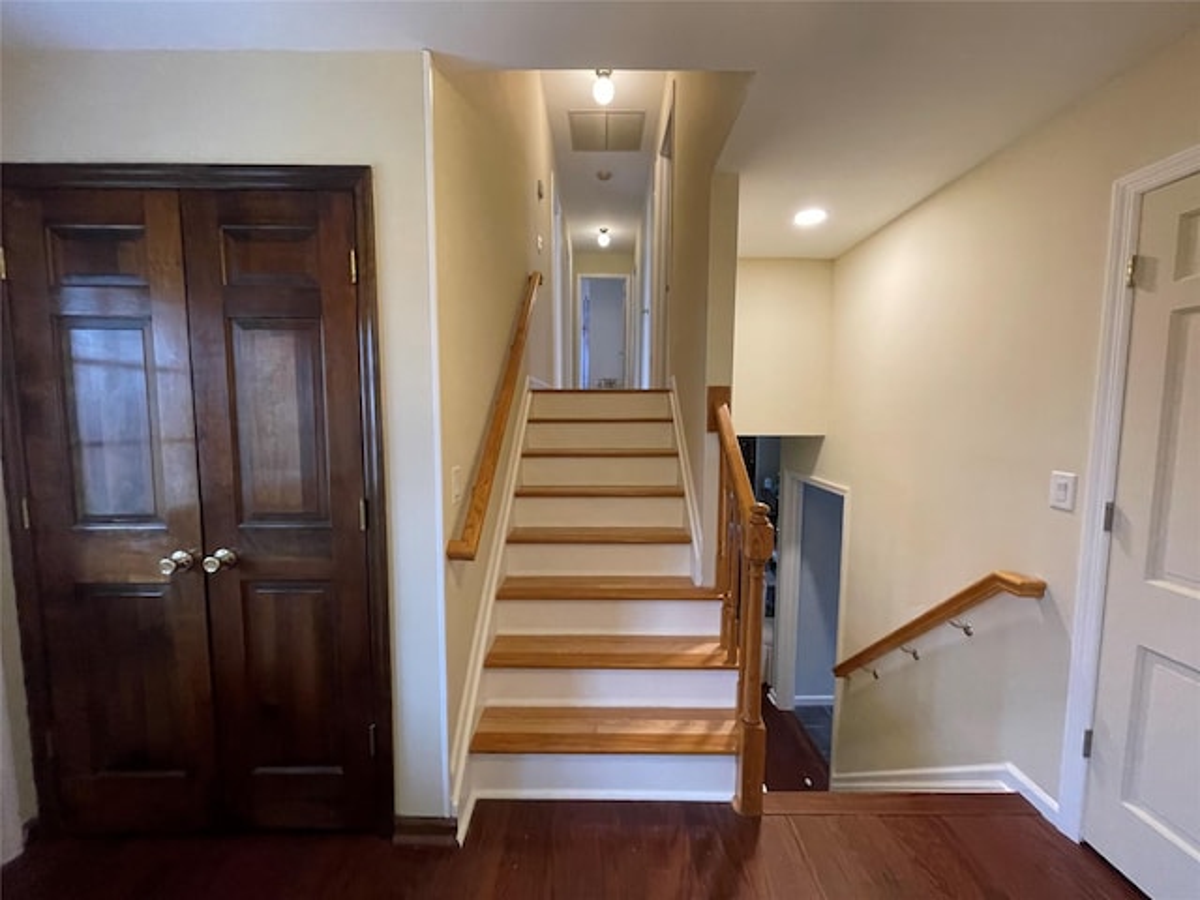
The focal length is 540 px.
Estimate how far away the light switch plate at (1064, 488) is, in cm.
177.8
